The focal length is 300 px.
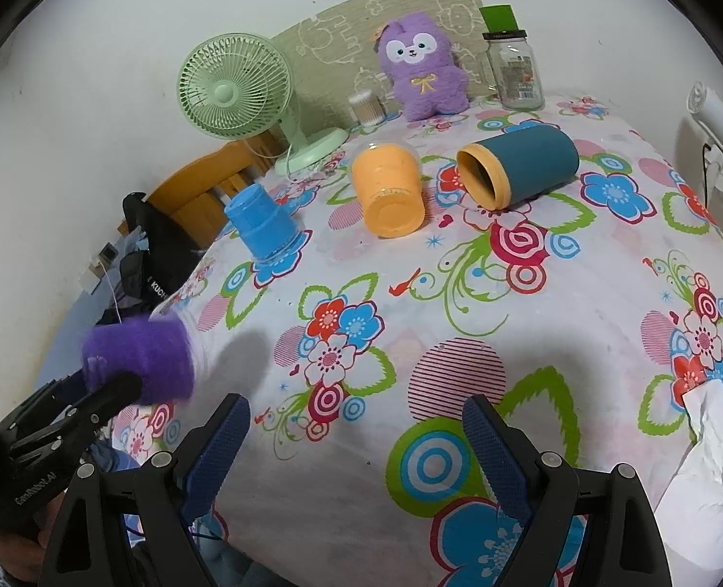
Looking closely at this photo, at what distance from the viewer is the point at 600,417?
108 millimetres

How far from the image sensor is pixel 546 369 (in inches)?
5.54

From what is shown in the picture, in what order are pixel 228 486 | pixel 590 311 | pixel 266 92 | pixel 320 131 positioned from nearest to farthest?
pixel 590 311 < pixel 228 486 < pixel 266 92 < pixel 320 131

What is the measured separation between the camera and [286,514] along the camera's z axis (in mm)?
143

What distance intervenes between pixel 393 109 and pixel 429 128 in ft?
0.610

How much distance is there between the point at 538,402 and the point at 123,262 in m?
1.268

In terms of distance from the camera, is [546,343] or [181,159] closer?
[546,343]

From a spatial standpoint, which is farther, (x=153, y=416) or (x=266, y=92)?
(x=266, y=92)

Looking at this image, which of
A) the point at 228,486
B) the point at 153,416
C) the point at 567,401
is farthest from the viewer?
the point at 153,416

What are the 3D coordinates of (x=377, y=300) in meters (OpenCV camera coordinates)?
(0.012, 0.005, 0.230)

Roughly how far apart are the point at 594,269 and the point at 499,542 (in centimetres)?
18.2

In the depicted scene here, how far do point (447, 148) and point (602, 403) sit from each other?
35.1cm

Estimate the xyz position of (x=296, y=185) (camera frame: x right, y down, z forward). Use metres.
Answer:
(-0.111, -0.189, 0.483)

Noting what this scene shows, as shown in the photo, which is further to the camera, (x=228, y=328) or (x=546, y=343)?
(x=228, y=328)

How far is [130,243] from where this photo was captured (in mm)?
918

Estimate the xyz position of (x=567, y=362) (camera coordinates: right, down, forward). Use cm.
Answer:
(11.8, 3.7, 13.7)

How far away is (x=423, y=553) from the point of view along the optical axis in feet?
0.339

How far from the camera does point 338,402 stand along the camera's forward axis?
0.185 metres

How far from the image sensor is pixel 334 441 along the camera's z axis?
0.167 metres

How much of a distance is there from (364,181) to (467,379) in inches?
7.44

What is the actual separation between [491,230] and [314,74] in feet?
1.835

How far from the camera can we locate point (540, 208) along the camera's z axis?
219 mm

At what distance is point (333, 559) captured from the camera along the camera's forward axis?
11.5 centimetres
